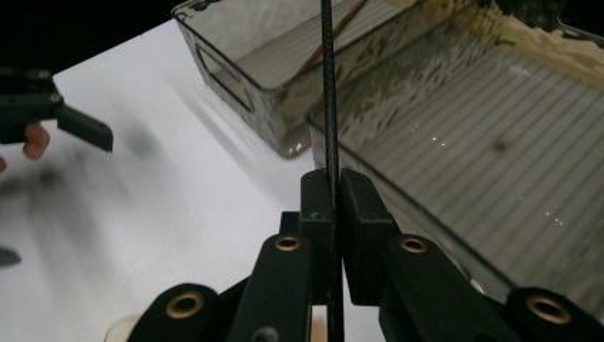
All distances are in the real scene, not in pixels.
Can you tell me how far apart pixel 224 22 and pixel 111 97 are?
150mm

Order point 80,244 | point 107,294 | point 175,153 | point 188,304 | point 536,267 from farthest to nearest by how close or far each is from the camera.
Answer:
point 175,153 > point 80,244 > point 107,294 > point 536,267 > point 188,304

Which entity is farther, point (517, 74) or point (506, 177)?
point (517, 74)

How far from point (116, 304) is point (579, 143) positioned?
35.8 cm

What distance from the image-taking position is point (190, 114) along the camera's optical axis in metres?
0.307

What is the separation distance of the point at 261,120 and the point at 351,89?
0.078 meters

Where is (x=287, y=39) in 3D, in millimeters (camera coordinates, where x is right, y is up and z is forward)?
(-17, 151, 354)

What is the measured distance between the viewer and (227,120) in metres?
0.295

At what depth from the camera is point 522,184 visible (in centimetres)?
22.2

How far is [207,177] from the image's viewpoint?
0.261 meters

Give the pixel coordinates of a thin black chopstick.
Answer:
[328,91]

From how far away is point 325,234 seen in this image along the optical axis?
0.075 meters

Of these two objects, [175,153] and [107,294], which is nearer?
[107,294]

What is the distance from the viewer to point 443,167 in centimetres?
23.7

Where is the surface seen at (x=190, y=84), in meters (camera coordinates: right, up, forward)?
(-0.120, 0.093, 0.333)

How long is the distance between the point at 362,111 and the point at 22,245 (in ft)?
0.937

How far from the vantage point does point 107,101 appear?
13.14 inches

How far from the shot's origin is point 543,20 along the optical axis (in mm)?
278
